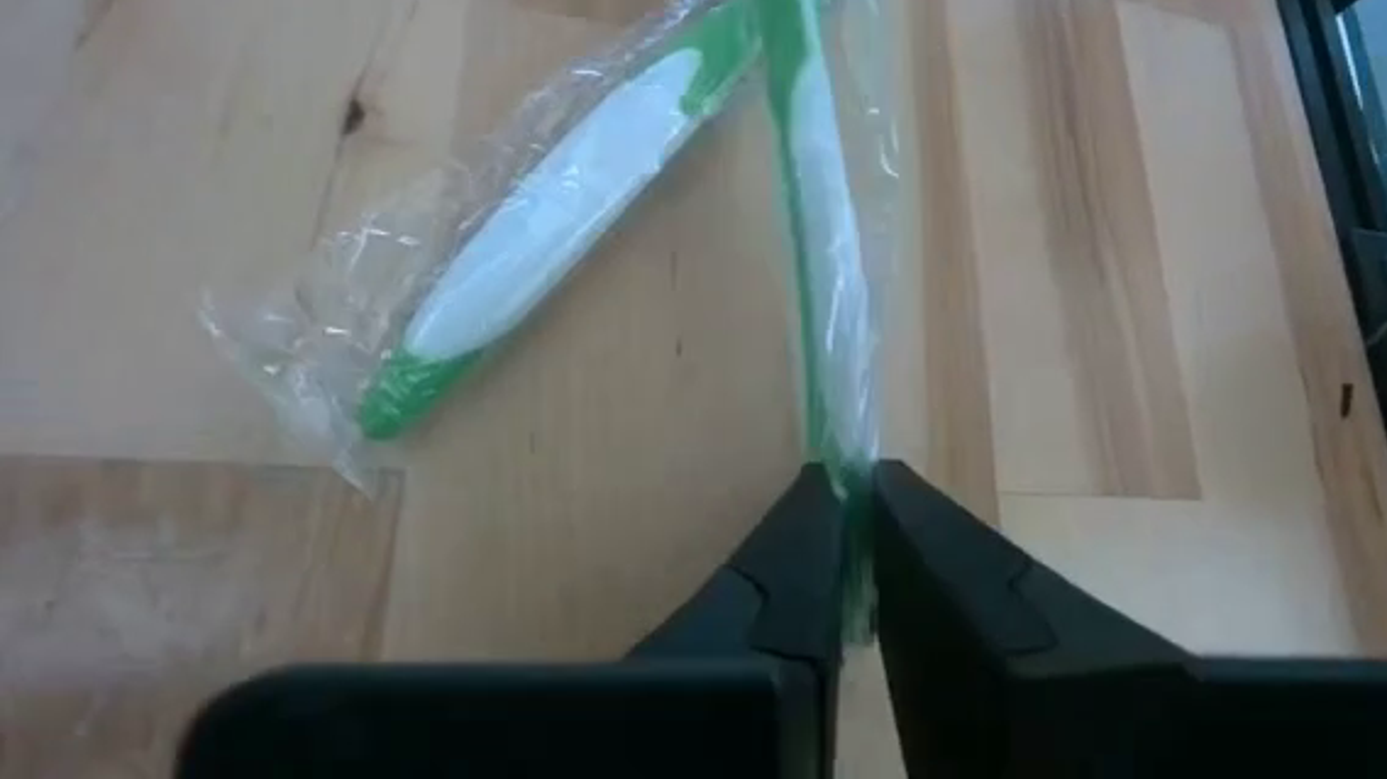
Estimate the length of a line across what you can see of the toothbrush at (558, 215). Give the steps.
Physical size ~ 1.4 cm
Edge pixels: (520, 179), (591, 246)
Apparent size = sqrt((591 - 520)**2 + (246 - 179)**2) = 98 px
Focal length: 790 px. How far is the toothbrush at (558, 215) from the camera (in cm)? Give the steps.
Depth = focal length * physical size / apparent size = 790 * 1.4 / 98 = 11.3 cm
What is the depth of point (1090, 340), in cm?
14.5
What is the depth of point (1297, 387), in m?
0.161
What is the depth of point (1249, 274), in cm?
16.6
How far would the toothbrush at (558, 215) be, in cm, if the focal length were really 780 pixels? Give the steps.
Depth = focal length * physical size / apparent size = 780 * 1.4 / 98 = 11.1 cm
